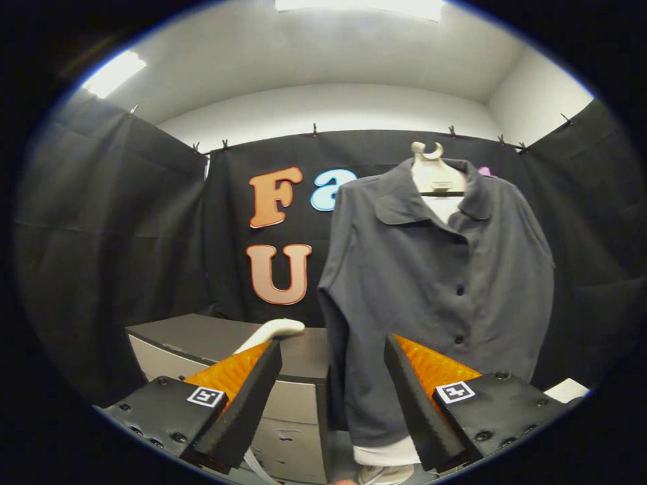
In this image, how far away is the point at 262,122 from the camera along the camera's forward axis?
5.924ft

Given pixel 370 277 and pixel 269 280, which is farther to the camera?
pixel 269 280

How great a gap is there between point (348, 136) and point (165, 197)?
3.305ft

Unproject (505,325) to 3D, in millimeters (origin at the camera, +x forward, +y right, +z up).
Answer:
(258, 316, -162)

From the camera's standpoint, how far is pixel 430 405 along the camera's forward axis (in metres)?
0.055

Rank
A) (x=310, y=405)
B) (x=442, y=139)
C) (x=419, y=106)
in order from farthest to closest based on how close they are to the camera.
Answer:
1. (x=419, y=106)
2. (x=442, y=139)
3. (x=310, y=405)

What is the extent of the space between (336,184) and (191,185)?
798mm

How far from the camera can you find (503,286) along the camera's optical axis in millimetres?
280

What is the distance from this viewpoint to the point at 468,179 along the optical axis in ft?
1.111

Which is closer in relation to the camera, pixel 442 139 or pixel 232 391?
pixel 232 391

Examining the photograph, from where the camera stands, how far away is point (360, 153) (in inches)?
41.18

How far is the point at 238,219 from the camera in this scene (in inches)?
42.55

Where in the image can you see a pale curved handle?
(273, 331)

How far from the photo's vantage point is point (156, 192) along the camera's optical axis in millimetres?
775

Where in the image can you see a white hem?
(385, 453)

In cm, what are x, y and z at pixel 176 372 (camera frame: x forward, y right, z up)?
(32.6, -33.9, -33.0)

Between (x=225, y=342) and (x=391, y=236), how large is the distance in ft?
1.460

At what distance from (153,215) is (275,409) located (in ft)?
3.105

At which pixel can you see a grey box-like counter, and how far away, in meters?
(293, 397), 0.286 meters

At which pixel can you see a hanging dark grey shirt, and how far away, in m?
[435,296], 0.306 m

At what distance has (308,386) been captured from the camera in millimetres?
284

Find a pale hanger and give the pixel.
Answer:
(435, 172)
